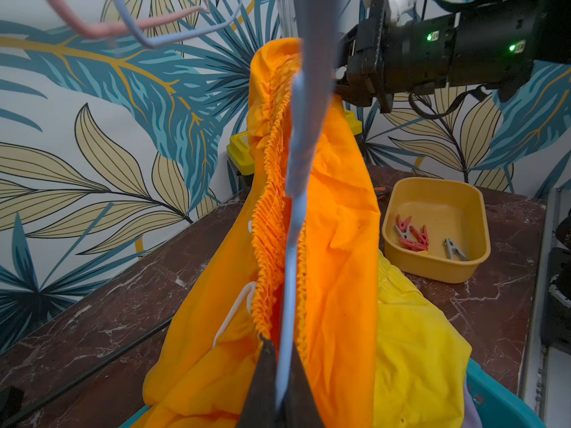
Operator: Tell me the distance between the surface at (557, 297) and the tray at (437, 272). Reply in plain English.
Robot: My estimate is 157 millimetres.
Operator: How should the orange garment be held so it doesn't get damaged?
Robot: Grip a thick fold of the fabric gently and avoid tugging on the gathered elastic part.
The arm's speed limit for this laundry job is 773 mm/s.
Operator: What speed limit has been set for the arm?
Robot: 773 mm/s
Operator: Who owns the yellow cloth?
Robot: I can't tell from the photo who owns it.
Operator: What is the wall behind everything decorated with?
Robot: A pattern of large leaves
